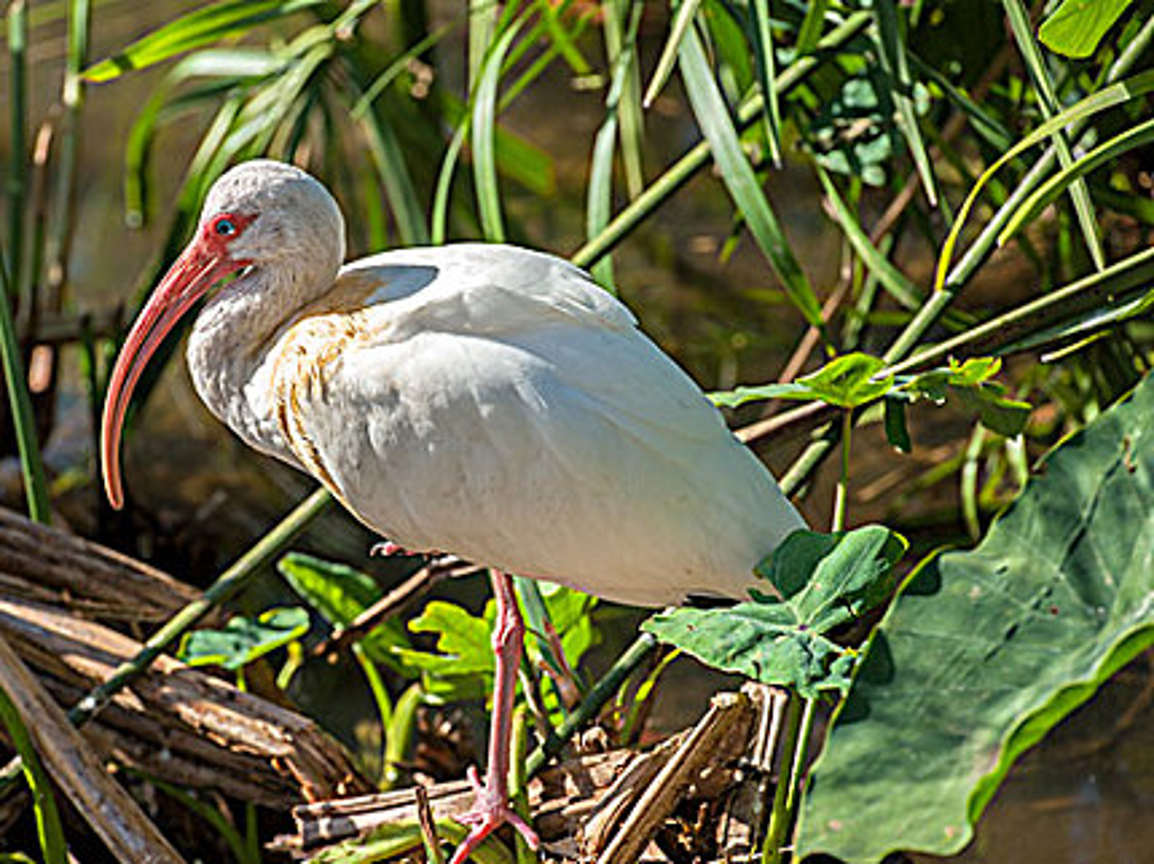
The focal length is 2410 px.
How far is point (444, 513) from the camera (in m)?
1.19
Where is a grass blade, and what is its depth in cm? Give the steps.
Location: (742, 175)
Edge pixels: (685, 36), (817, 328)
Span in the image = √((817 − 685)² + (328 − 36)²) = 320 px
Physical span ≈ 17.3 cm
Distance from the camera = focal length × physical span ÷ span in the image = 2410 × 17.3 ÷ 320 = 130.3 cm
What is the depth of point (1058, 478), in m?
0.95
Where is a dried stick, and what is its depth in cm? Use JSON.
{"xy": [73, 760], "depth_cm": 129.3}
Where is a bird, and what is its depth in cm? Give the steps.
Location: (460, 417)
Edge pixels: (181, 256), (760, 583)
Span in the image = √((760 − 181)² + (583 − 256)²) = 665 px
Physical span ≈ 32.6 cm
Distance from the camera = focal length × physical span ÷ span in the image = 2410 × 32.6 ÷ 665 = 118.1 cm
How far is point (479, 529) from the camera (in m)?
1.18
